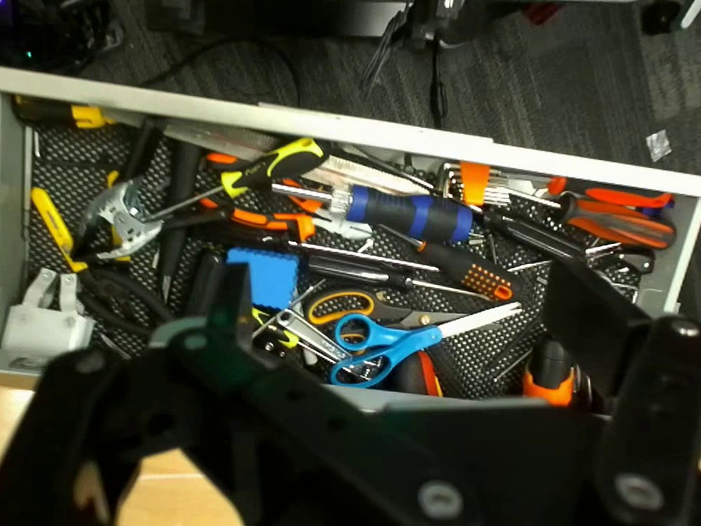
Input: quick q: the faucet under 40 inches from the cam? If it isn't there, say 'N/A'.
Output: N/A
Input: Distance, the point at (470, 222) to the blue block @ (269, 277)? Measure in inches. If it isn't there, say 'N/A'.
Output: 8.2 inches
